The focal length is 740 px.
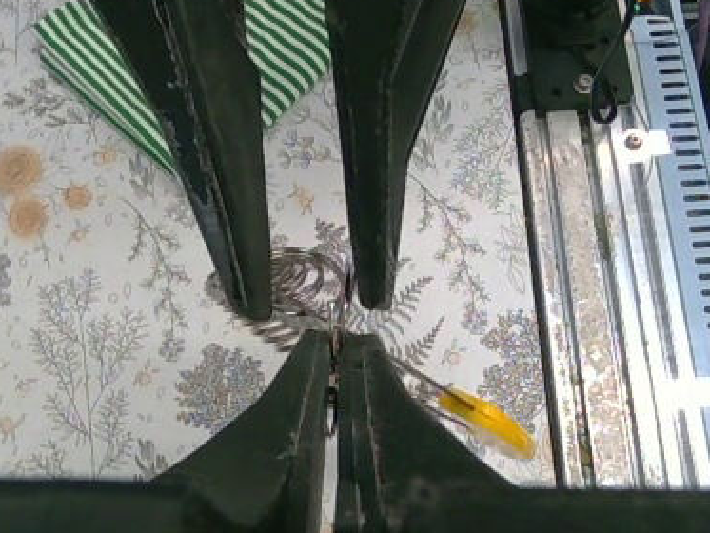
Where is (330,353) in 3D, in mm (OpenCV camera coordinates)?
(-4, 15, 127)

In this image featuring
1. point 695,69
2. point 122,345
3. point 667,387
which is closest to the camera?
point 667,387

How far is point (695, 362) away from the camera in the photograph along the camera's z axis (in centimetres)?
47.2

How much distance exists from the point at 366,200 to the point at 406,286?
377 mm

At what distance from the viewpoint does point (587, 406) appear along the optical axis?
1.536ft

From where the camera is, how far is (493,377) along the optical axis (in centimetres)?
47.7

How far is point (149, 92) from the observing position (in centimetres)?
11.7

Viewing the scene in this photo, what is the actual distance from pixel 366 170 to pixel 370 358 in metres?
0.031

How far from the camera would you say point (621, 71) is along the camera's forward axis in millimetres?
530

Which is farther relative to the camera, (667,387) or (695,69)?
(695,69)

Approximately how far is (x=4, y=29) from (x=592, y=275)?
1.607 feet

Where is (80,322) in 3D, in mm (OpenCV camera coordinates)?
(-188, 38, 506)

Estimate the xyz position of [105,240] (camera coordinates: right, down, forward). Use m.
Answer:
(-0.177, -0.018, 0.523)

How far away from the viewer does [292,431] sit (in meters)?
0.091

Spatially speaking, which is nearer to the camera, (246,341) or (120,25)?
(120,25)

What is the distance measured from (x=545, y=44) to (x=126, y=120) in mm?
309

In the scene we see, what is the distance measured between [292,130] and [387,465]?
477 millimetres

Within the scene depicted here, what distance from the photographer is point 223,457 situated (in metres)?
0.083

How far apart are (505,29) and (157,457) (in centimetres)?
39.6

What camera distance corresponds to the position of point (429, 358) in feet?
1.586

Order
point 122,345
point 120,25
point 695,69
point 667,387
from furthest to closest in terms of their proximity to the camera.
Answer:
point 695,69
point 122,345
point 667,387
point 120,25

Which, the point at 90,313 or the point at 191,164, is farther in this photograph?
the point at 90,313

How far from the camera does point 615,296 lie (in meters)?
0.489
